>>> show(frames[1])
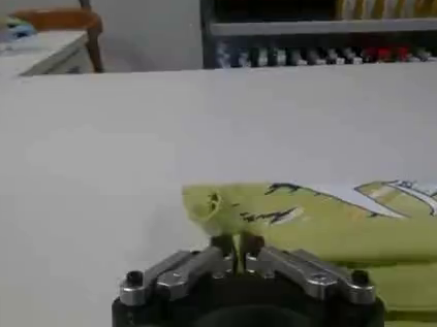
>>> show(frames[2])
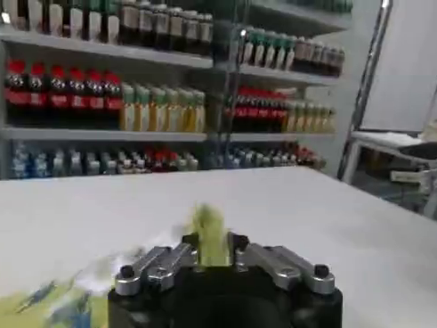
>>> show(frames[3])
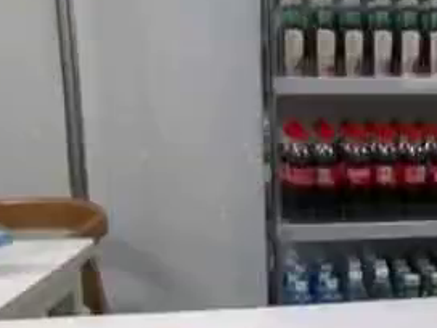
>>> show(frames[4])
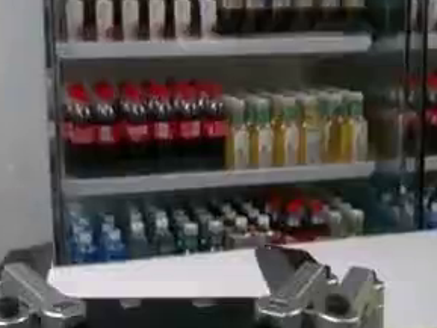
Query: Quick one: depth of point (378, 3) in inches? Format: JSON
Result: {"answer_in": 57.9}
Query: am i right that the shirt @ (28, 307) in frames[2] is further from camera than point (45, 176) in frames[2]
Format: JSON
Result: {"answer": false}
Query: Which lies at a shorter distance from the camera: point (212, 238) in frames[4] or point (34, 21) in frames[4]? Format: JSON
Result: {"answer": "point (212, 238) in frames[4]"}
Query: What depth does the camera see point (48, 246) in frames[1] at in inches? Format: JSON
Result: {"answer_in": 10.0}
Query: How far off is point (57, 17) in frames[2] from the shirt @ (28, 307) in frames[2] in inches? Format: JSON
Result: {"answer_in": 45.5}
